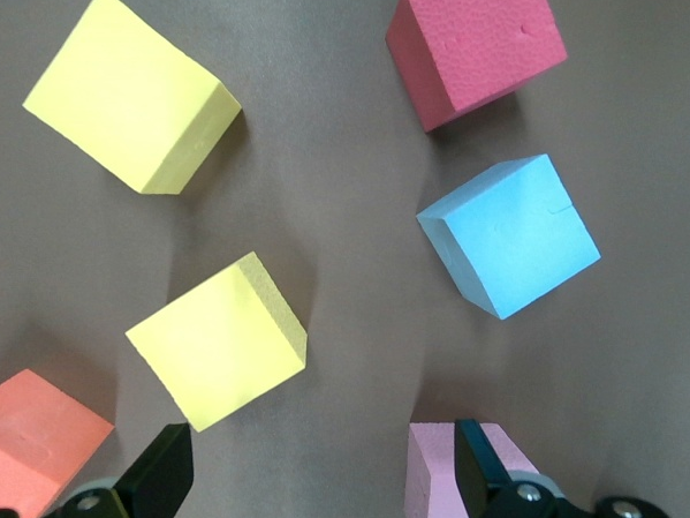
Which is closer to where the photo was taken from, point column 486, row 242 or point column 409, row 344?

Point column 486, row 242

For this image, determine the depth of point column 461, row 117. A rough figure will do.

About 263 millimetres

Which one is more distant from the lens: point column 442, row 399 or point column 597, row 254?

Point column 442, row 399

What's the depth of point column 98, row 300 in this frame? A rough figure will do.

About 263 millimetres

